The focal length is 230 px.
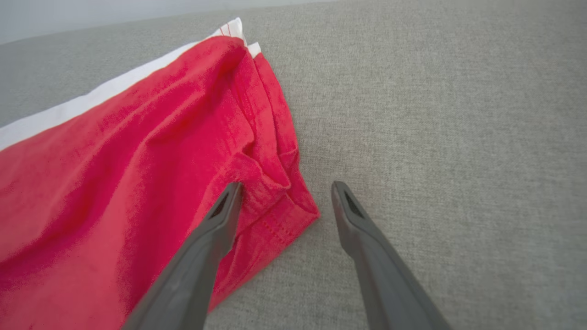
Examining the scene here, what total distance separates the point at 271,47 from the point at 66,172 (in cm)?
15.4

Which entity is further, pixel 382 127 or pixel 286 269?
pixel 382 127

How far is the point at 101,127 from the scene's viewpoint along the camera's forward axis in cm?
13.1

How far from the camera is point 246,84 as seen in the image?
5.38 inches

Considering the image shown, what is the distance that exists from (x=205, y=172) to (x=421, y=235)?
0.364ft

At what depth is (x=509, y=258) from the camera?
9.0 cm

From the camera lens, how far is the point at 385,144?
0.12m

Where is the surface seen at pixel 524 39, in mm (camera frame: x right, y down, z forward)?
(154, -82, 140)

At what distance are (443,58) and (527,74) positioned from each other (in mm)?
47

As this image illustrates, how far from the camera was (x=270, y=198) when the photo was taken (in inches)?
4.21

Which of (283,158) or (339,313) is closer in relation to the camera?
(339,313)

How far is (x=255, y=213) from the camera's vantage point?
10.7cm

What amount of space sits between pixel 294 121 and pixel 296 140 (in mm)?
16

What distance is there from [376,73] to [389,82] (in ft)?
0.04

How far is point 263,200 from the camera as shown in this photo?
10.7 cm

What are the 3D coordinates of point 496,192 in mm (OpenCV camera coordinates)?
(94, 14, 101)

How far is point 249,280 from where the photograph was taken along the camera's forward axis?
10.3cm

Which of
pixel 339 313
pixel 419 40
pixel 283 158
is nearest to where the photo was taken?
pixel 339 313

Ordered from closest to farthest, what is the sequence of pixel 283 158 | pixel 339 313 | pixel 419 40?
pixel 339 313 < pixel 283 158 < pixel 419 40

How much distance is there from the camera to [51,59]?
0.23m

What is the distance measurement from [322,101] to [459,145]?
0.08 m

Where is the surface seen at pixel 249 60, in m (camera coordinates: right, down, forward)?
(-0.027, -0.064, 0.141)

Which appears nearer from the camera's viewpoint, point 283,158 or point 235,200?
point 235,200
